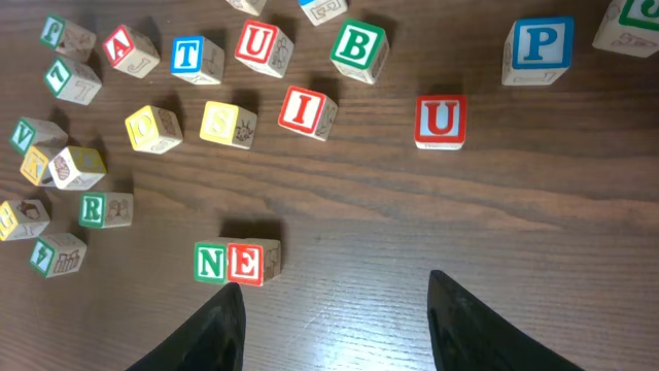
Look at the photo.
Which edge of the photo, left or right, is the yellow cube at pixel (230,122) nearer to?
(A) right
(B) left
(B)
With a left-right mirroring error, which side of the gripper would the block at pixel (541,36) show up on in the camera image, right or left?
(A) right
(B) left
(B)
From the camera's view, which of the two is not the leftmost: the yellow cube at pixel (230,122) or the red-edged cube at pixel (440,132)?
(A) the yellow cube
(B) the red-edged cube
(B)
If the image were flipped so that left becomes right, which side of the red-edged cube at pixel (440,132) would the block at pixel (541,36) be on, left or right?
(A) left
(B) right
(A)
